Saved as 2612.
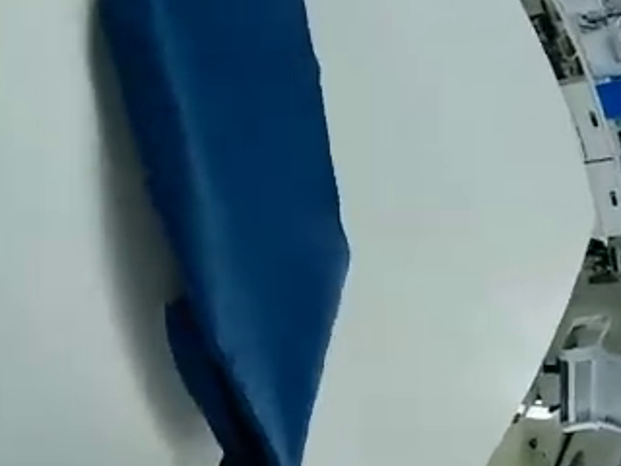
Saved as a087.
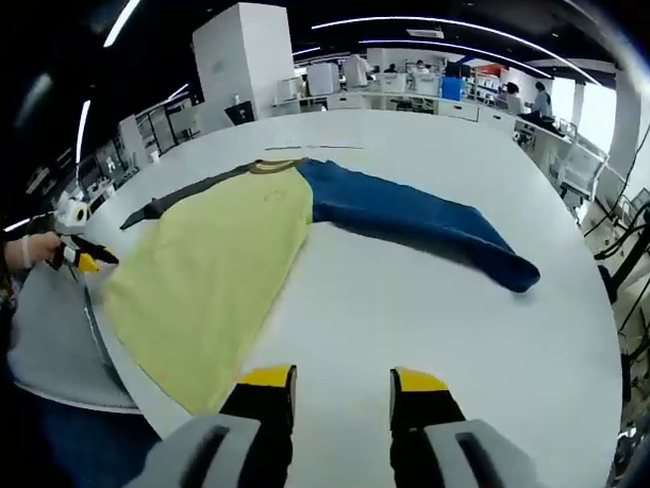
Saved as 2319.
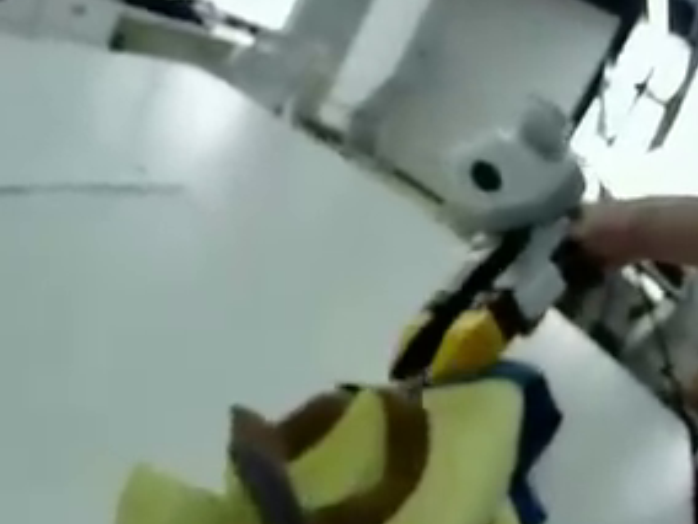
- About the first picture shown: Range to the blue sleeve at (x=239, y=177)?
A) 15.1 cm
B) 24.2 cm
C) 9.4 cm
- A
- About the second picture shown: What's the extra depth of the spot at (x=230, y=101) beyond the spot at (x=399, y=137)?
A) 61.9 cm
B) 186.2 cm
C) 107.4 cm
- B
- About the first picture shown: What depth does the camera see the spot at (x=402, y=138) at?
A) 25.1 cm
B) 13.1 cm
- A
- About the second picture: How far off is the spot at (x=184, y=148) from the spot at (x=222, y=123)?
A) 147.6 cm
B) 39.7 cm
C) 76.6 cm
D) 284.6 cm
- C
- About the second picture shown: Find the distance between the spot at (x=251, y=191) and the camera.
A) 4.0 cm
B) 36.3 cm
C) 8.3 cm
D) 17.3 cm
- B
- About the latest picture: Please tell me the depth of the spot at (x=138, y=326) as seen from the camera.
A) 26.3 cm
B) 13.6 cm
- A
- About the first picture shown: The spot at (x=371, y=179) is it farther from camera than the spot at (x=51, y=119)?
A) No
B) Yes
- B
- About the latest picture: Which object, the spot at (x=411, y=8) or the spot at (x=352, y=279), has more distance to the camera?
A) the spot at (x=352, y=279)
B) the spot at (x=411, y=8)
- B
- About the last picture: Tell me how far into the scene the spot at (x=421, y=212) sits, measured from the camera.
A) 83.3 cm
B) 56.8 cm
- A
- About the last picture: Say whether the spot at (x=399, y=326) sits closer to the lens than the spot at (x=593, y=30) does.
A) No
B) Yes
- B
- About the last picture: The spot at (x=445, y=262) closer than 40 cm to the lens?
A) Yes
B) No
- B
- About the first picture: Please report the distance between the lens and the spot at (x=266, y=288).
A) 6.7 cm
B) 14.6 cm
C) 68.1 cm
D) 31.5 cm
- B
